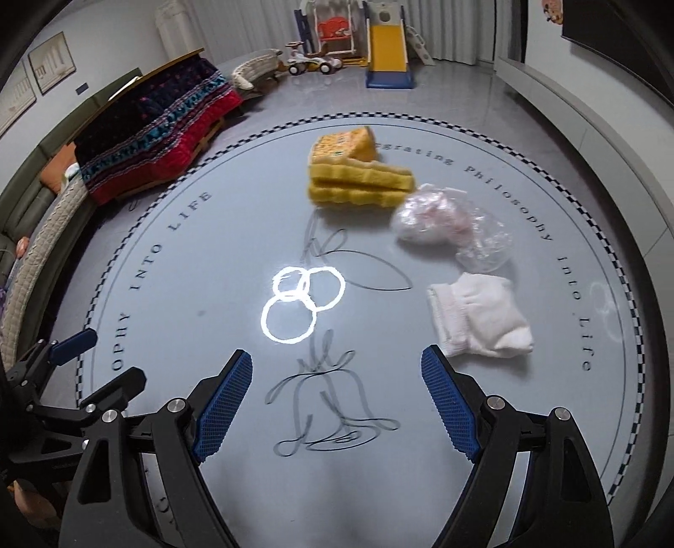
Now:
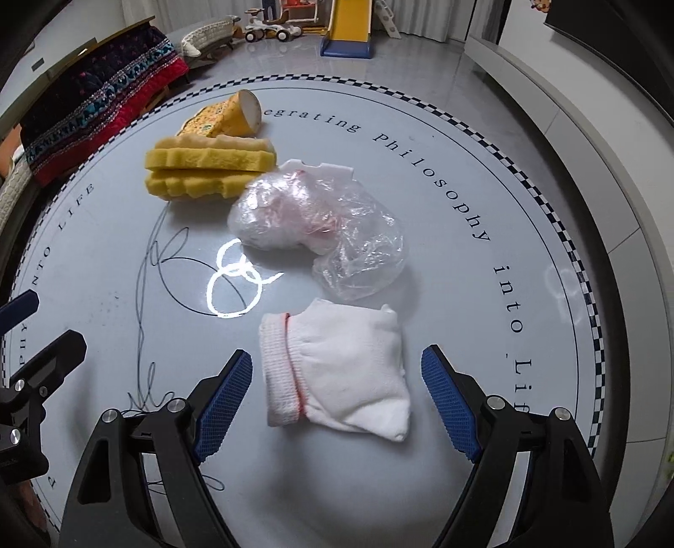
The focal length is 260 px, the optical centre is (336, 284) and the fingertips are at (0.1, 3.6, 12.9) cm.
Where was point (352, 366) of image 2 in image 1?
[499, 306]
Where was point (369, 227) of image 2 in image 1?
[489, 228]
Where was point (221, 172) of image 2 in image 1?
[379, 188]
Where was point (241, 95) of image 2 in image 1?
[367, 129]
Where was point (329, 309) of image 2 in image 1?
[475, 277]
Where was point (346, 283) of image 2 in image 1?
[484, 260]
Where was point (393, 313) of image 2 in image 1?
[509, 281]
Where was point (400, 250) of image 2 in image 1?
[511, 241]
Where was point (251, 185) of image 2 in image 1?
[409, 198]
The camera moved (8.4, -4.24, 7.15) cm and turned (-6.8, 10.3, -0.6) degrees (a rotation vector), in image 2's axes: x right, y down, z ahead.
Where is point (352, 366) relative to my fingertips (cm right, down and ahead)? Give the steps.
Same point in image 1: (499, 306)
Lens distortion: noticeable, but triangulation still works here
Corrected for the turn = (499, 306) rotated by (6.8, -10.3, 0.6) degrees = (439, 276)
Shift in y = 276 - 366 = -90 px
Pixels from centre = 276 - 284 = -8 px
Depth = (focal length × move down - pixels from centre × move ahead) / shift = (260 × (-4.24) - (-8) × 7.15) / (-90) = (-1102.4 - (-57.2)) / (-90) = -1045.2 / (-90) = 11.6 cm
Right of the camera = (x - centre x) × depth / focal length = (352 - 336) × 11.6 / 260 = 0.7 cm
Down from the camera = (y - centre y) × depth / focal length = (366 - 284) × 11.6 / 260 = 3.7 cm
Offset = (right, down, depth) - fingertips = (0.7, 3.7, 11.6) - (0.1, 3.6, 12.9) = (0.6, 0.1, -1.3) cm
Between the fingers? yes
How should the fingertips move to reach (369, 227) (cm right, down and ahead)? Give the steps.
Same point in image 1: (489, 228)
Lens distortion: too large to triangulate
Depth by eye ≈ 14.8 cm
Right of the camera = (x - centre x) × depth / focal length = (369 - 336) × 14.8 / 260 = 1.9 cm
Down from the camera = (y - centre y) × depth / focal length = (227 - 284) × 14.8 / 260 = -3.2 cm
Offset = (right, down, depth) - fingertips = (1.9, -3.2, 14.8) - (0.1, 3.6, 12.9) = (1.8, -6.8, 1.9) cm
Between the fingers? no
